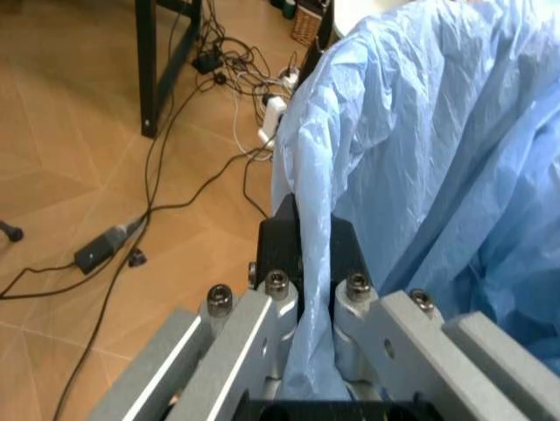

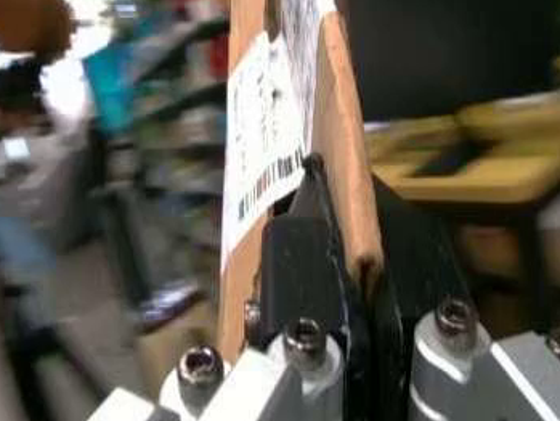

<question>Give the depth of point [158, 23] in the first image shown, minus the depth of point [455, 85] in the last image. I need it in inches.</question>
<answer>17.1</answer>
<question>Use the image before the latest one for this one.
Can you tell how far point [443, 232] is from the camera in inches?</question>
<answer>6.1</answer>
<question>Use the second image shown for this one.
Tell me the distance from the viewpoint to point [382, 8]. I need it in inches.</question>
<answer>52.8</answer>
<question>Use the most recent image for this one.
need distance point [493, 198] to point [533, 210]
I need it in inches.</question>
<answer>3.5</answer>
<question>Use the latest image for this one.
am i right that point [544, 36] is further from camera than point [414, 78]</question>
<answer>no</answer>
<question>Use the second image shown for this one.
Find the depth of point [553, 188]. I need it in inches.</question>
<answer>37.2</answer>
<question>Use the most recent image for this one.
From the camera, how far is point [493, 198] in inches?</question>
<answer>40.5</answer>
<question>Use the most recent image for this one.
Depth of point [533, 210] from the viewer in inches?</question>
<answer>37.6</answer>
